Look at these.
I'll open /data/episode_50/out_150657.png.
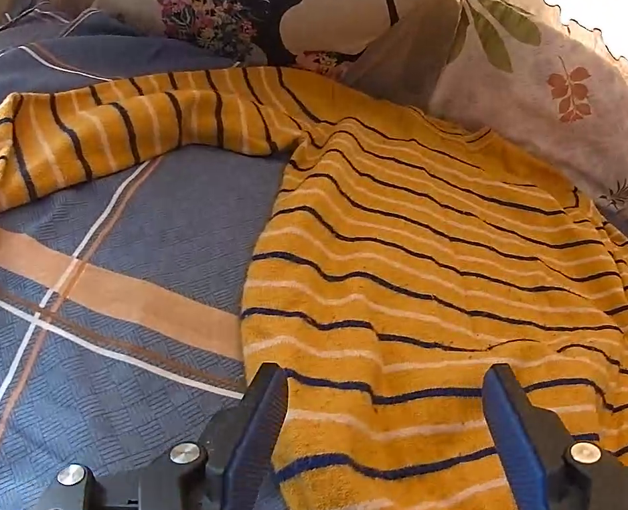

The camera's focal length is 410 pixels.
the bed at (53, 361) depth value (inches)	6.2
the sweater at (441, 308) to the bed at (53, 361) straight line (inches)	8.9
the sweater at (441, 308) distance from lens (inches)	10.0
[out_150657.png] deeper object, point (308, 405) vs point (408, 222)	point (408, 222)
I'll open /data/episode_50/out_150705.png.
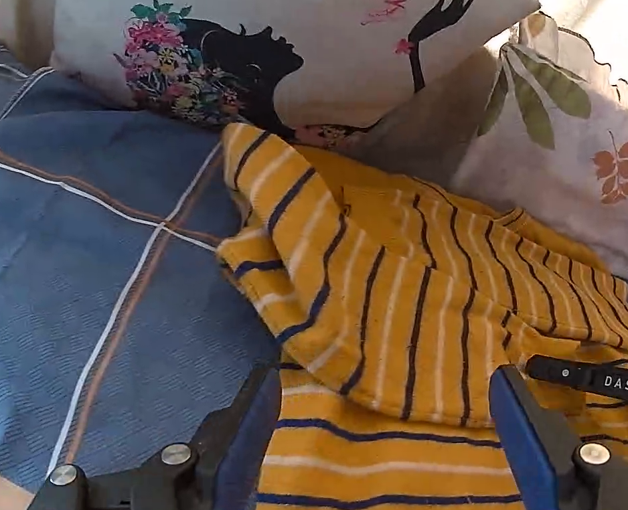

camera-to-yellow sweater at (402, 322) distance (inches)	10.5
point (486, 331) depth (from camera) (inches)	11.4
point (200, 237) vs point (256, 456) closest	point (256, 456)
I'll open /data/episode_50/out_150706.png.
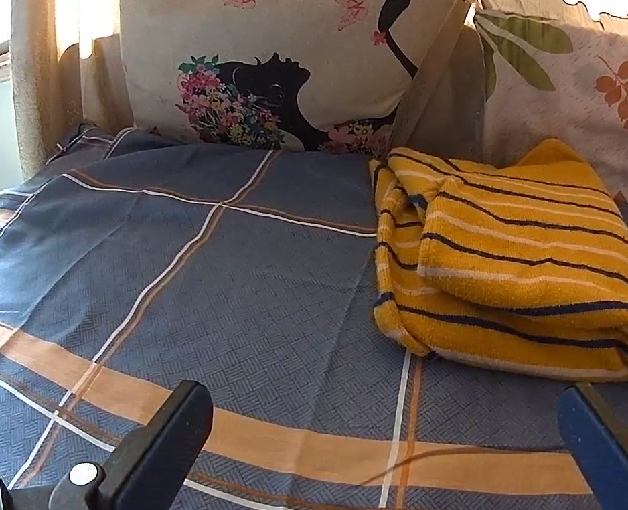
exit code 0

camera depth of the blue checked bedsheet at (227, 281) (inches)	11.3
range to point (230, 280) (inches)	11.4
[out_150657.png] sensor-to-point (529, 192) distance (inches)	16.3
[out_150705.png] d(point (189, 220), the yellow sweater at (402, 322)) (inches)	6.4
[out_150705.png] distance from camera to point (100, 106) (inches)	12.9
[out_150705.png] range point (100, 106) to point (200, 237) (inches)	7.1
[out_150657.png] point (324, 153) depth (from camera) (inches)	12.4
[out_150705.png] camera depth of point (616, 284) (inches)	16.0
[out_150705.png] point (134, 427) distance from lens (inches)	7.0
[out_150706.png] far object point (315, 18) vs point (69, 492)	point (315, 18)
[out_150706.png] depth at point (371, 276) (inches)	11.4
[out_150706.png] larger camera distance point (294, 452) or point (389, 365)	point (389, 365)
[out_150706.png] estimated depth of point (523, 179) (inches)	12.2
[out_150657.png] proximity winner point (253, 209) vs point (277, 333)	point (277, 333)
